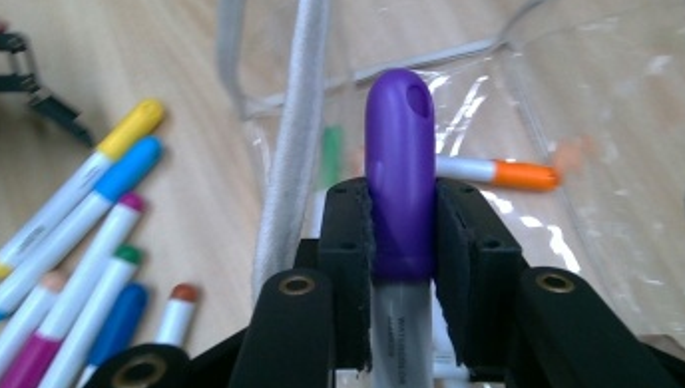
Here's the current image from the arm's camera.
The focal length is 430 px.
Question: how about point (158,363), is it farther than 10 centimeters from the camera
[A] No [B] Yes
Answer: A

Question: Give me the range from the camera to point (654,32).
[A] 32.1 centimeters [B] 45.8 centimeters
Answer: A

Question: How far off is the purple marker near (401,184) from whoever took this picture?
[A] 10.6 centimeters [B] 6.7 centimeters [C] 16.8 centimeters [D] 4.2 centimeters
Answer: A

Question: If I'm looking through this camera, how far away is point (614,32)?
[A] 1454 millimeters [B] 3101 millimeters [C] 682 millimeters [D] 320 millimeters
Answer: D

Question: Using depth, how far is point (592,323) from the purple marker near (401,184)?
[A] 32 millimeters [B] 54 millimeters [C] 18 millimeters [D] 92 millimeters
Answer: B

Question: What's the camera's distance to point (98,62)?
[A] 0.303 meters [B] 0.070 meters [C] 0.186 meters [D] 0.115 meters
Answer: A

